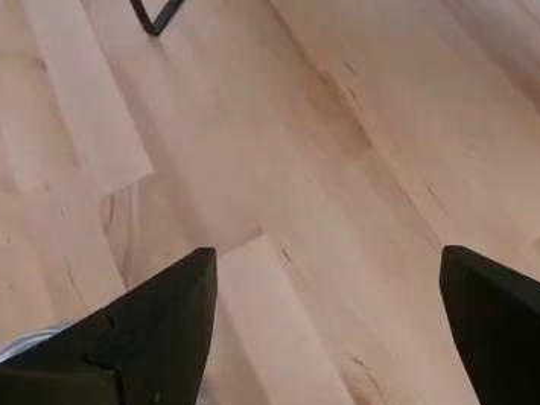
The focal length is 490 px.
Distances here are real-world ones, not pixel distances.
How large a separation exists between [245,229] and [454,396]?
0.153 meters

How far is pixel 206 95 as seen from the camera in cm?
36.5

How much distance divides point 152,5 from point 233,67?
0.328 ft

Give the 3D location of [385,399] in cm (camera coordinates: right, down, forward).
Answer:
(6.3, 10.6, 26.9)

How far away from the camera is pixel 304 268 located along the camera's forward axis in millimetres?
304

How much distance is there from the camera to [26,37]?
413 millimetres

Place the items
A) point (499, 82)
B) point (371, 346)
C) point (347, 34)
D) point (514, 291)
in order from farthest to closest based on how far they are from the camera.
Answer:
point (347, 34) → point (499, 82) → point (371, 346) → point (514, 291)

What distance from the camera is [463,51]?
0.353 m

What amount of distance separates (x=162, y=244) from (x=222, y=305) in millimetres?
58

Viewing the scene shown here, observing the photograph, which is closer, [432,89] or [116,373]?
[116,373]

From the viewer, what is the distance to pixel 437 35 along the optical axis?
36.1 centimetres

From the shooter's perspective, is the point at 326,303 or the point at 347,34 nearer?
the point at 326,303

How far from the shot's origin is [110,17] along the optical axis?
1.345 feet

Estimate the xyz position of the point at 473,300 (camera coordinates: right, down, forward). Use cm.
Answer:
(3.8, 1.8, 9.1)

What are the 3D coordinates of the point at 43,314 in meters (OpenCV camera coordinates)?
(-0.140, 0.069, 0.314)

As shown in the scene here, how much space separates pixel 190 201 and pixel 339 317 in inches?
4.82

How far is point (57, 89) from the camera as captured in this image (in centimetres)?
38.6

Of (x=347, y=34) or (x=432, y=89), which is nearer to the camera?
(x=432, y=89)

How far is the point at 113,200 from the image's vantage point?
1.116 feet

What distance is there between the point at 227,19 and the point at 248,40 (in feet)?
0.098

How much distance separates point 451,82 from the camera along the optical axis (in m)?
0.343

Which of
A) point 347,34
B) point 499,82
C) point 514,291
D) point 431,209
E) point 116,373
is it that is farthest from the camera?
point 347,34
